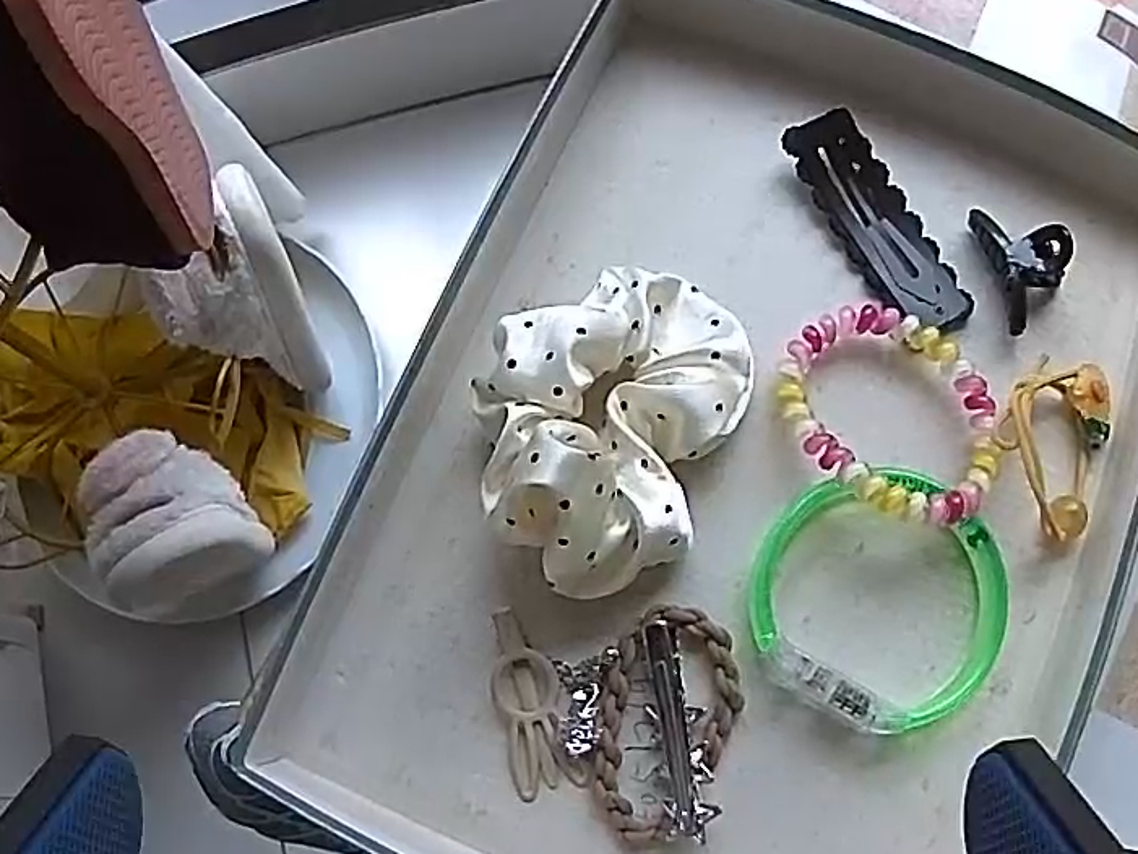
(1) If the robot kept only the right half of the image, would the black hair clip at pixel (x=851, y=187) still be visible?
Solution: Yes.
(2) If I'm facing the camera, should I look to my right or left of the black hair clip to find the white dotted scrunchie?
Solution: Right.
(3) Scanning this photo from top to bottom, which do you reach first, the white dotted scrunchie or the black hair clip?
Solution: The black hair clip.
